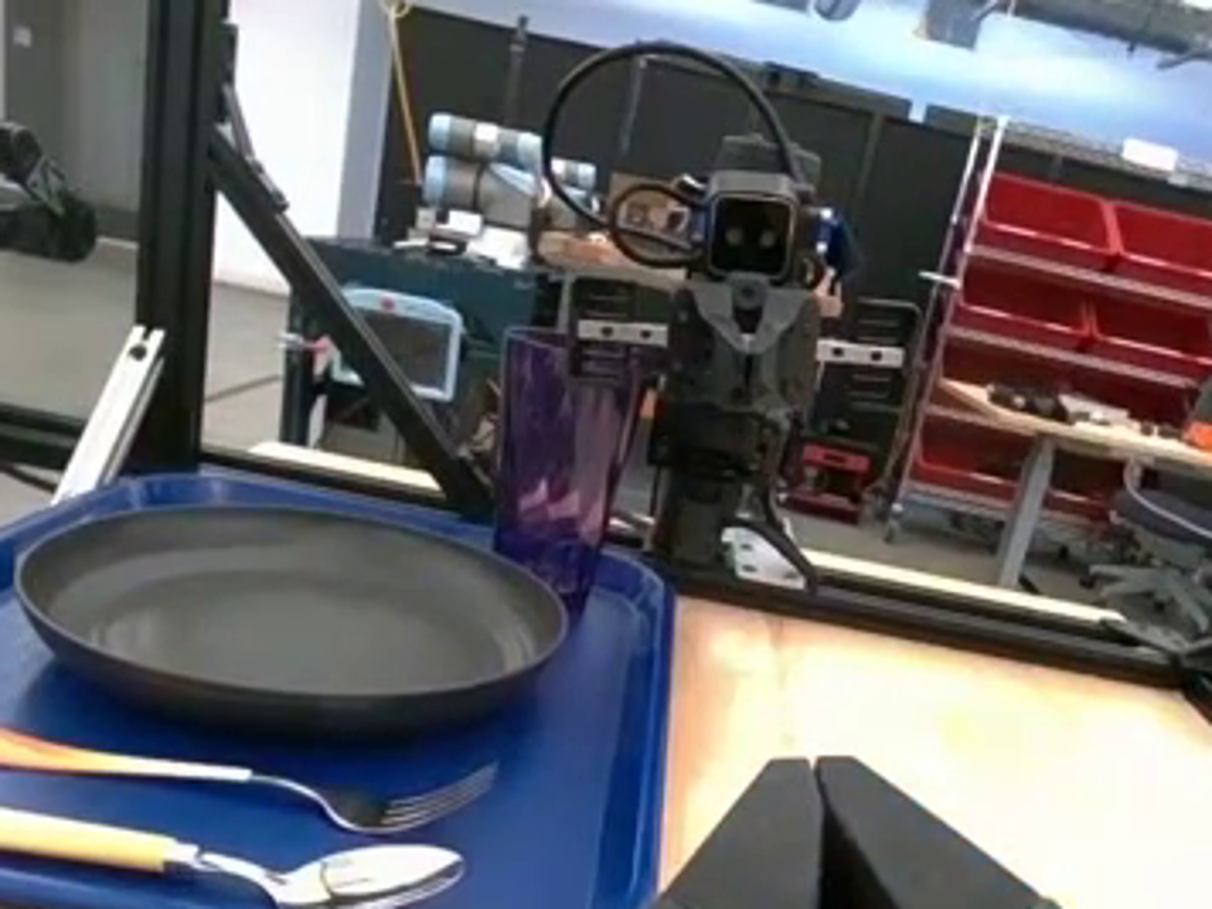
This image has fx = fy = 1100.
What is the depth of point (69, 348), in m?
3.454
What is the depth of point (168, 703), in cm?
42.4
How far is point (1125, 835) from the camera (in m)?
0.537
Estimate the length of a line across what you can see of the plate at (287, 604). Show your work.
Real size: about 23.1 cm
Opposite edges: (16, 587), (553, 650)
Size in pixels = sqrt((553 - 16)^2 + (650 - 587)^2) = 541 px
